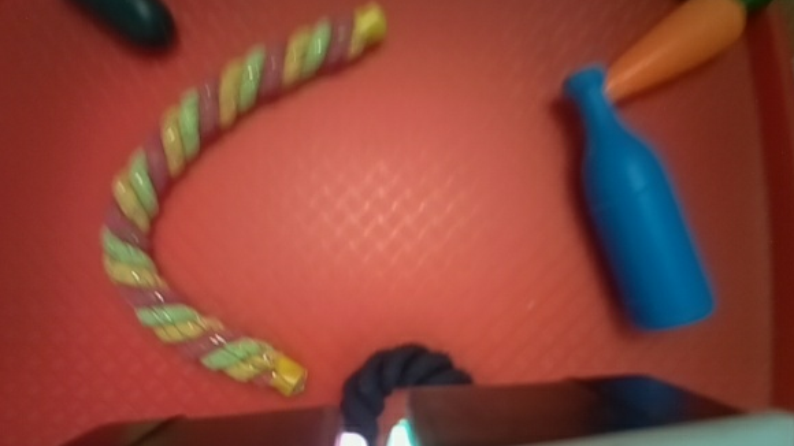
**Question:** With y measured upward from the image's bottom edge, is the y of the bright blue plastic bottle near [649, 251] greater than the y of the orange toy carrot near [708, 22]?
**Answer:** No.

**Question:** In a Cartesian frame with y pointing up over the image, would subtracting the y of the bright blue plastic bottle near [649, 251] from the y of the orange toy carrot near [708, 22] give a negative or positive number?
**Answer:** Positive.

